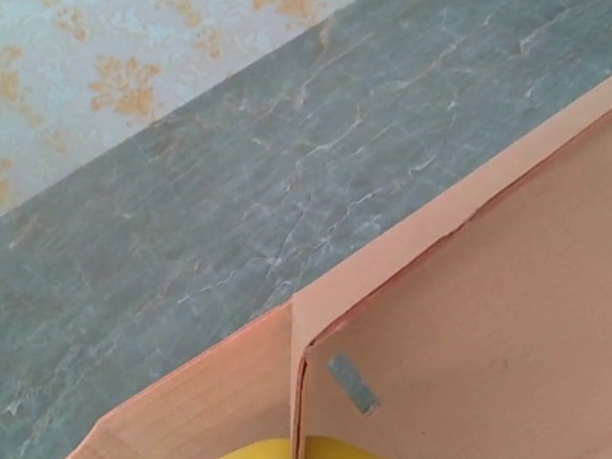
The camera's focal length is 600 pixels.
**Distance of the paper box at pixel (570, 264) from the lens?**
12.0 centimetres.

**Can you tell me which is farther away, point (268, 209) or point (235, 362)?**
Point (268, 209).

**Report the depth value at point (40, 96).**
43.8 centimetres.

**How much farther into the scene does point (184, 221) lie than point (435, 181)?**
7.5 centimetres.

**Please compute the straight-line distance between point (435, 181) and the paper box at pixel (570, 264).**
16.7 centimetres.

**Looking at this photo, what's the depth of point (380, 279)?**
9.8 centimetres.

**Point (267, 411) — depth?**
11.6 centimetres.

